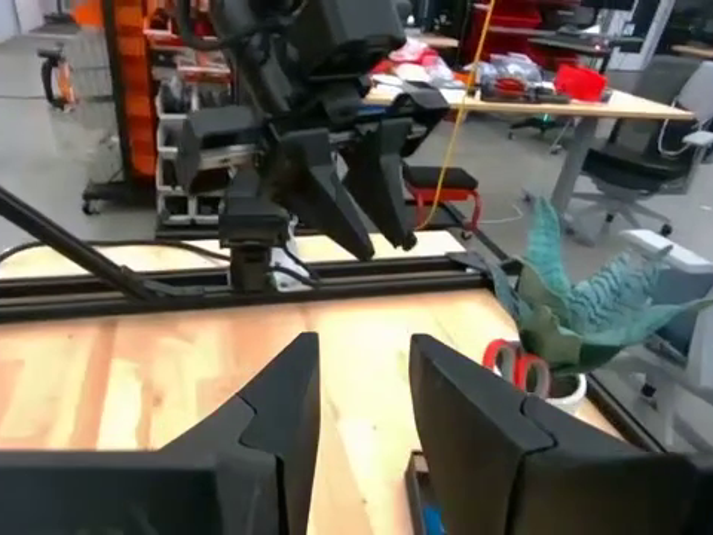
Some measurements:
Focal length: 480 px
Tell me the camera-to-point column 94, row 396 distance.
0.48 m
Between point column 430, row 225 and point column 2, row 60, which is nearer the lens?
Point column 430, row 225
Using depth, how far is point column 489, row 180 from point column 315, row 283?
3.15 m
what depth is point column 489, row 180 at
3.58 m
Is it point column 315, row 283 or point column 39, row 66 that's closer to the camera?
Point column 315, row 283
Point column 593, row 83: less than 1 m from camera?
No
